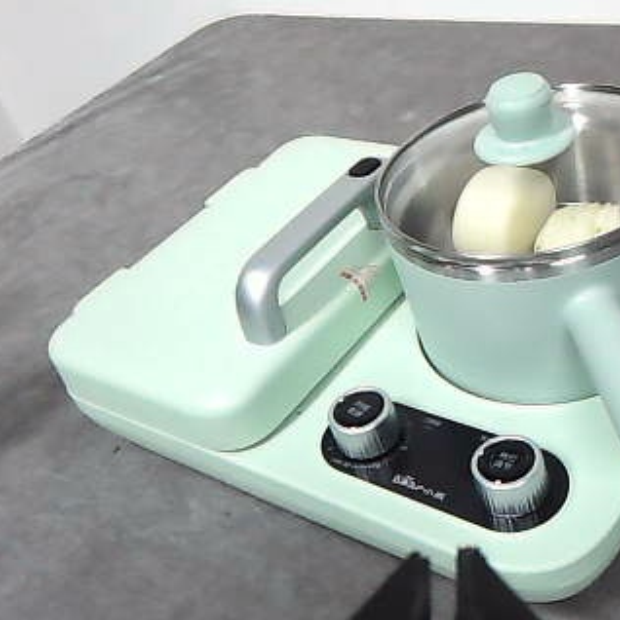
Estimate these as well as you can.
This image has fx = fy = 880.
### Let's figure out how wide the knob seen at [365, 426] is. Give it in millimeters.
~33 mm.

